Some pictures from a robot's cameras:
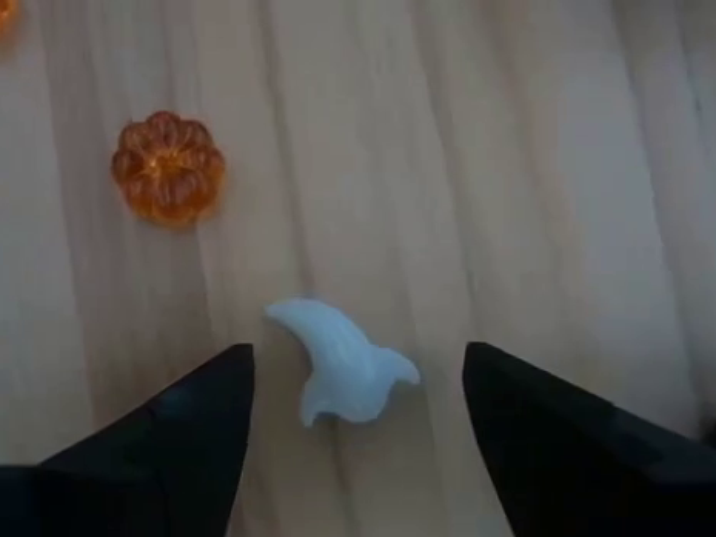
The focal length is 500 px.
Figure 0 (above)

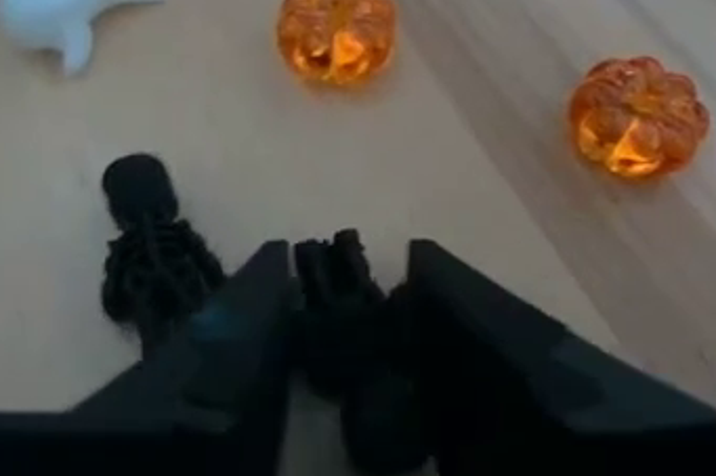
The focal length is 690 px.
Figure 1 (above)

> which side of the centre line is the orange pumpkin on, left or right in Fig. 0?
Left
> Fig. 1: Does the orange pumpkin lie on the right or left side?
Right
